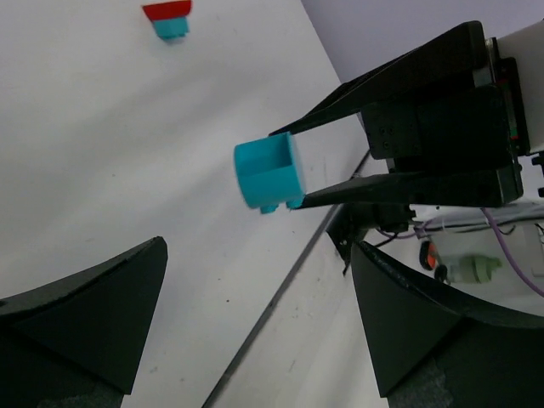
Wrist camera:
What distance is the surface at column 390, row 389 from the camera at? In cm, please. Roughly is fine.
Approximately 10 cm.
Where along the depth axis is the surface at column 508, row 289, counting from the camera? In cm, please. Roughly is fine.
Approximately 106 cm.
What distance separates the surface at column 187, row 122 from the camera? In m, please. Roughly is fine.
Approximately 0.46 m.
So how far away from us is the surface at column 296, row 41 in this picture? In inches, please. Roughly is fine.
Approximately 27 in.
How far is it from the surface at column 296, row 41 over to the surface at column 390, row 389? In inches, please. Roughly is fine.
Approximately 28 in.
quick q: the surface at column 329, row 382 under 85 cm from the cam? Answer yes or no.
Yes.
